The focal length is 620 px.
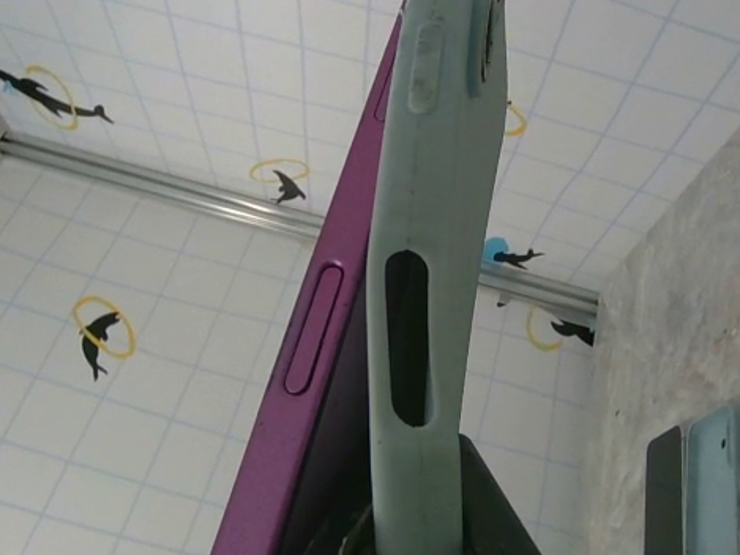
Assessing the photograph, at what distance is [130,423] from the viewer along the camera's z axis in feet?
2.73

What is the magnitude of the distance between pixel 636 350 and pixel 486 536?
2.189ft

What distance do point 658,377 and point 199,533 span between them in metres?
0.57

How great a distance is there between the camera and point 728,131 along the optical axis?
1.904 feet

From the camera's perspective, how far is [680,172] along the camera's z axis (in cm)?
64.7

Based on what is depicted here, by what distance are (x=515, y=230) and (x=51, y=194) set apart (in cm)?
70.0

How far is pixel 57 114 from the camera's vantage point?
0.91m

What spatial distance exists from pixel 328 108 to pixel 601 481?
1.724 feet

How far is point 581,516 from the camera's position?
709 millimetres

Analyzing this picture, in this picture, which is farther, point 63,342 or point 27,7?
point 63,342

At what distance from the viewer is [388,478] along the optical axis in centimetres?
7.1

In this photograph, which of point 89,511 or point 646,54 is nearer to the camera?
point 646,54

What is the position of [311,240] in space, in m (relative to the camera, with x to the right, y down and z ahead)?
(-0.088, -0.057, 0.948)

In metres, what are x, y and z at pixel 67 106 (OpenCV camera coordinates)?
(-0.425, -0.241, 0.879)

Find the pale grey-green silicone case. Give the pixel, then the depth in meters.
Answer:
[425,178], 0.080 meters

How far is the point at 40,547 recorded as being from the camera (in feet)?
2.51

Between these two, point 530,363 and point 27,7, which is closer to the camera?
point 27,7

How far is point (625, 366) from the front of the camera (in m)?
0.69

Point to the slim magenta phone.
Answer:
[305, 361]
